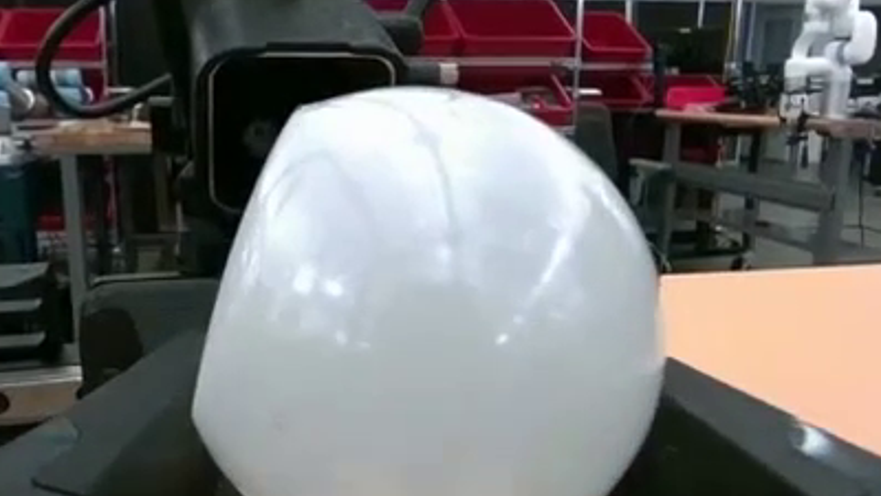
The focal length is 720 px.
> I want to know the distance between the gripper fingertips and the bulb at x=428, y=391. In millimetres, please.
37
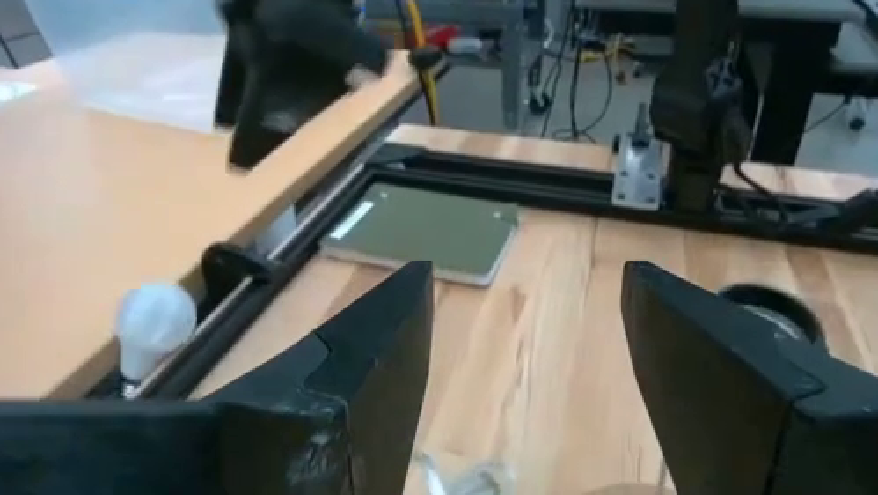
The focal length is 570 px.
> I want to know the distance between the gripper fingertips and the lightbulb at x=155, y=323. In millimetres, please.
420
